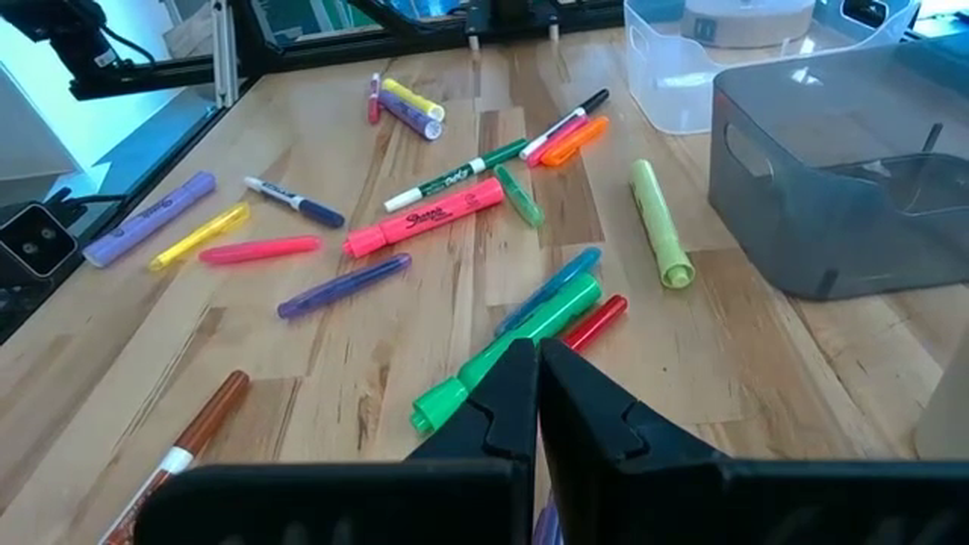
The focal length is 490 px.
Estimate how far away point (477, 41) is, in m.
0.652
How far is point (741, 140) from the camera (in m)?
0.279
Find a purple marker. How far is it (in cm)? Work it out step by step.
Pixel: (143, 224)
Edge pixels: (90, 261), (213, 177)
Span in pixels = sqrt((213 - 90)^2 + (261 - 177)^2) = 149 px
Real span: about 11.9 cm
Distance from the camera = focal length * real span / span in pixels = 490 * 11.9 / 149 = 39.1 cm
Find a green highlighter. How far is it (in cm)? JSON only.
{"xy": [435, 406], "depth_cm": 22.9}
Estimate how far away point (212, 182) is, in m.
0.443
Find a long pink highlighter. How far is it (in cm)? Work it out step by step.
Pixel: (482, 196)
Edge pixels: (343, 249), (501, 187)
Span in pixels = sqrt((501 - 343)^2 + (249 - 187)^2) = 170 px
Real span: about 12.2 cm
Distance from the camera = focal length * real span / span in pixels = 490 * 12.2 / 170 = 35.2 cm
